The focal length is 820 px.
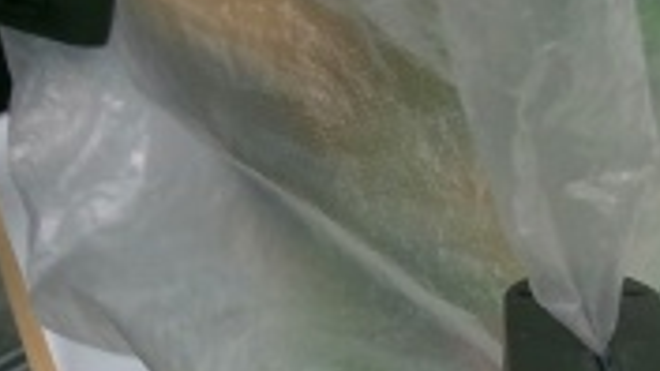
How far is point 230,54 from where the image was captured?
189 mm

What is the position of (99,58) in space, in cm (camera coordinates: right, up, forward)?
(-7.6, 4.3, 31.0)

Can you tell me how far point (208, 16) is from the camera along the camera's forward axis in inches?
7.56

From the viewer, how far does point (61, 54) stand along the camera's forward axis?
1.046ft

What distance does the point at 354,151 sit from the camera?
0.552 feet

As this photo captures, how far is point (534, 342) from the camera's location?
91 millimetres

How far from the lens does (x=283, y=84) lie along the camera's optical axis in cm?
17.9

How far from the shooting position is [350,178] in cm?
16.9

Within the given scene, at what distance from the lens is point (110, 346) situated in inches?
11.30

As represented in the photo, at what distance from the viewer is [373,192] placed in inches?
6.54
